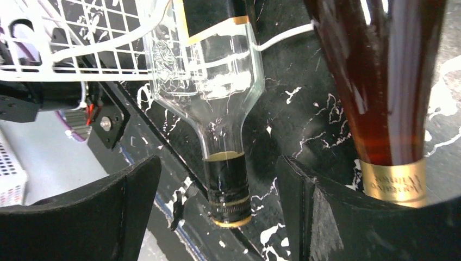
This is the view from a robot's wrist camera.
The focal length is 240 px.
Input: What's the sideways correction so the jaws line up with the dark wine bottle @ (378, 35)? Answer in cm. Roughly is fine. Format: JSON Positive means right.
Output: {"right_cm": 7}
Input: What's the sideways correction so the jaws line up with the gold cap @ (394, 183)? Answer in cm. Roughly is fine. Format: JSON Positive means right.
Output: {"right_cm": 9}
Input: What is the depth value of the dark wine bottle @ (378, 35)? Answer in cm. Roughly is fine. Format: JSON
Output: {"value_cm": 10}
